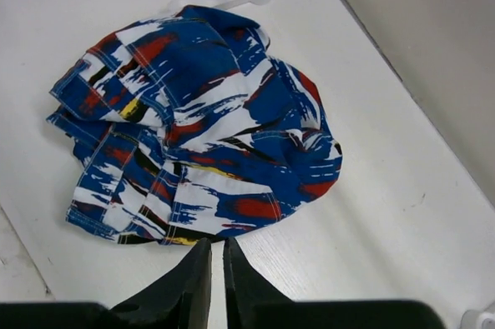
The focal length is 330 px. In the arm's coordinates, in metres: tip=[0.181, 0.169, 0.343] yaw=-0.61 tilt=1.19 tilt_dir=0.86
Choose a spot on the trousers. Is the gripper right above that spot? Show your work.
Trousers: at (203, 133)
Spot straight below the gripper: (171, 287)
Offset right in the picture: about 0.030 m
Offset up in the picture: about 0.197 m
Picture right, in the arm's axes = (cos(yaw), sin(yaw)) = (cos(-0.61), sin(-0.61)) = (0.820, -0.573)
Picture up, in the arm's axes = (-sin(yaw), cos(yaw)) = (0.573, 0.820)
Move = offset right * picture right + offset up * picture up = 0.030 * (0.820, -0.573) + 0.197 * (0.573, 0.820) = (0.137, 0.144) m
Goal = tip + move = (0.181, 0.169) + (0.137, 0.144) = (0.318, 0.313) m
Length of the move = sqrt(0.137^2 + 0.144^2) = 0.199 m
Lined up (within 0.02 m)? 0.199 >= 0.02, so no
